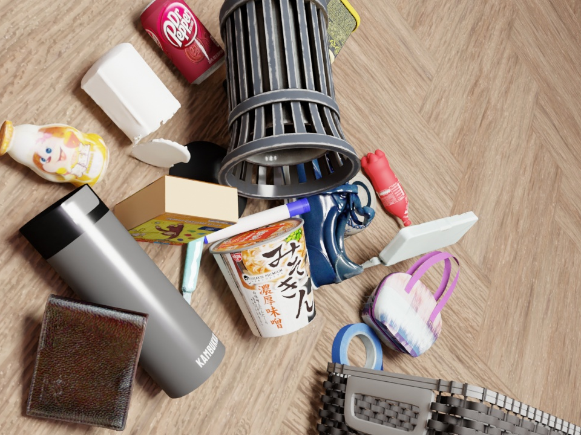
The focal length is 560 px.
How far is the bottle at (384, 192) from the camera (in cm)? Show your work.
Edges: (369, 152), (408, 225)
True span across the line of sight ≈ 14.2 cm
Apparent span = √((408 − 369)² + (225 − 152)²) = 83 px
Depth = focal length × true span / apparent span = 560 × 14.2 / 83 = 95.8 cm
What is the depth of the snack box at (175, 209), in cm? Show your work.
Edges: (114, 206), (238, 219)
True span across the line of sight ≈ 14.1 cm
Apparent span = √((238 − 114)² + (219 − 206)²) = 125 px
Depth = focal length × true span / apparent span = 560 × 14.1 / 125 = 63.2 cm
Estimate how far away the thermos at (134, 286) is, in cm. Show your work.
Edges: (52, 205), (204, 382)
True span across the line of sight ≈ 25.0 cm
Apparent span = √((204 − 52)² + (382 − 205)²) = 233 px
Depth = focal length × true span / apparent span = 560 × 25.0 / 233 = 60.1 cm
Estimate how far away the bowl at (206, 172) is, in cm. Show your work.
Edges: (169, 168), (242, 213)
True span across the line of sight ≈ 11.3 cm
Apparent span = √((242 − 169)² + (213 − 168)²) = 86 px
Depth = focal length × true span / apparent span = 560 × 11.3 / 86 = 73.6 cm
